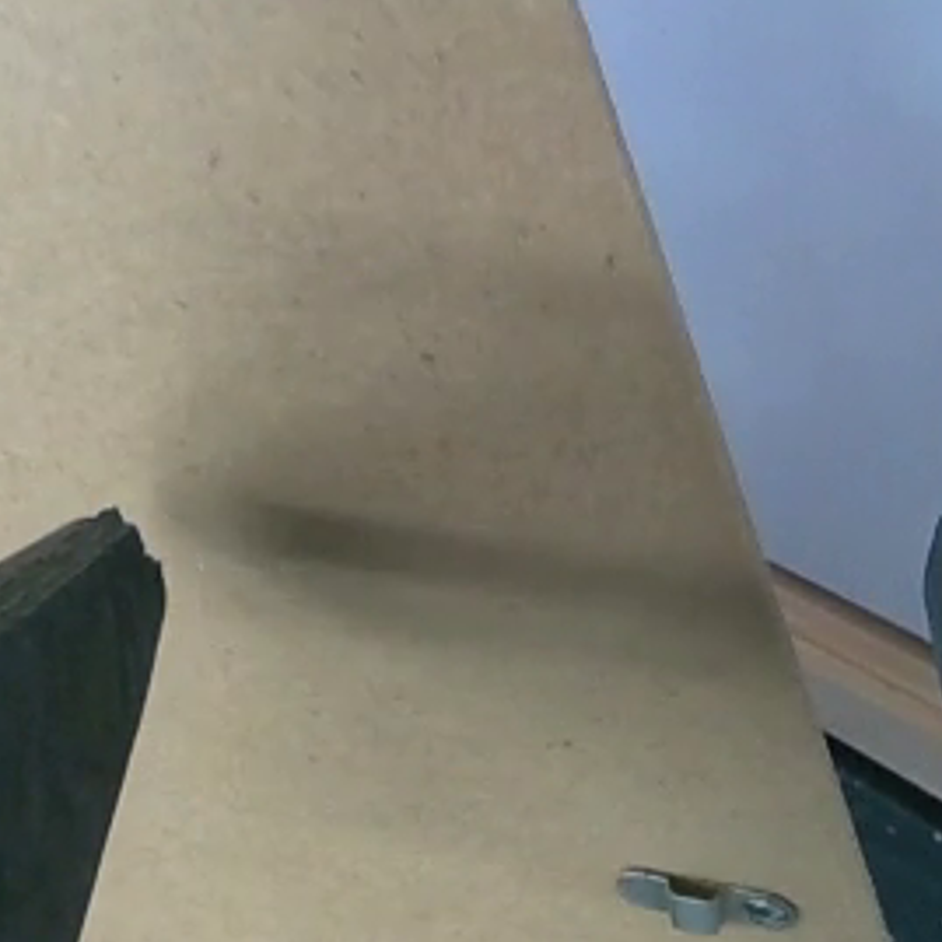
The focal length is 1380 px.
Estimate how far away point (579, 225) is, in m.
0.120
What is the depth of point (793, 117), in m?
0.296
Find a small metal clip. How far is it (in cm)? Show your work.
Pixel: (695, 905)
Edges: (620, 892), (796, 923)
Span in the image = √((796 - 620)² + (923 - 892)²) = 179 px
Real span ≈ 2.2 cm
Distance = focal length · real span / span in the image = 1380 · 2.2 / 179 = 17.0 cm
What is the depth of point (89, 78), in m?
0.126
